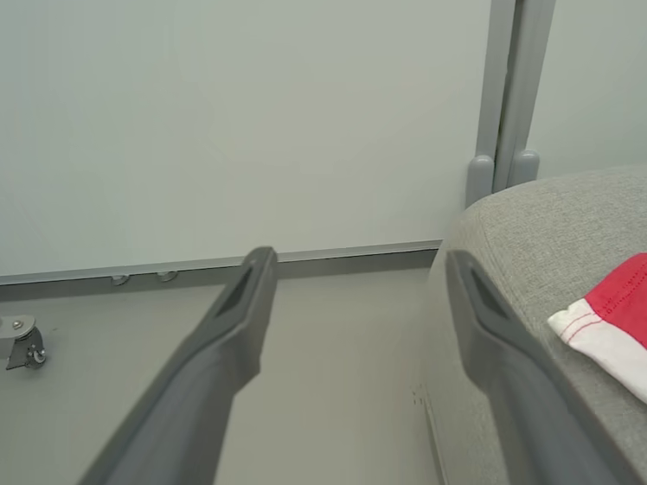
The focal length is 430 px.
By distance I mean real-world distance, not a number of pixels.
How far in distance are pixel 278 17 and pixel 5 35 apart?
36.6cm

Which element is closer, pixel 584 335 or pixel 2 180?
pixel 584 335

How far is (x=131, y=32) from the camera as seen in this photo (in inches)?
22.67

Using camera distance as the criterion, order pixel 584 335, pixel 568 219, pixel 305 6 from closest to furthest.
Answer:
pixel 584 335 → pixel 568 219 → pixel 305 6

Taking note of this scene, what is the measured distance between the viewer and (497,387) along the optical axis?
0.075m

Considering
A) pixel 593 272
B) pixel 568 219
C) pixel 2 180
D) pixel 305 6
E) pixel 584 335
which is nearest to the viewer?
pixel 584 335

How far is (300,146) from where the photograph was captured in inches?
26.20

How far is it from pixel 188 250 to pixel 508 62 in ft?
2.004

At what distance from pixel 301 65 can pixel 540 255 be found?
0.433 meters

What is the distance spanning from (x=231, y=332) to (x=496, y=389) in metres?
0.052

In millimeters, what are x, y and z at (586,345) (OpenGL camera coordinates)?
(144, -56, -220)

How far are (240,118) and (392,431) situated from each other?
0.503 metres

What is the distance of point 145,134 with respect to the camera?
2.164 ft

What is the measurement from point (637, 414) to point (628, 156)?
62.5 centimetres

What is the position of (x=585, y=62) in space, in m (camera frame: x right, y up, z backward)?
(0.373, 0.257, -0.582)

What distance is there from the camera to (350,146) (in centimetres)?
66.4

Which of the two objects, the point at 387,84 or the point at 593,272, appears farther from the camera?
the point at 387,84

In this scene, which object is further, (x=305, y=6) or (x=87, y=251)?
(x=87, y=251)

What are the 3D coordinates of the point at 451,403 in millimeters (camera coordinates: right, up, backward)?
(107, -133, -339)

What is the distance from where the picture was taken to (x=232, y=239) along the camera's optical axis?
77.5cm

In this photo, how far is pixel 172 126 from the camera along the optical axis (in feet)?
2.139

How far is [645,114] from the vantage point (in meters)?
0.622

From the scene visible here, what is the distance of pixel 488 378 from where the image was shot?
0.080 m
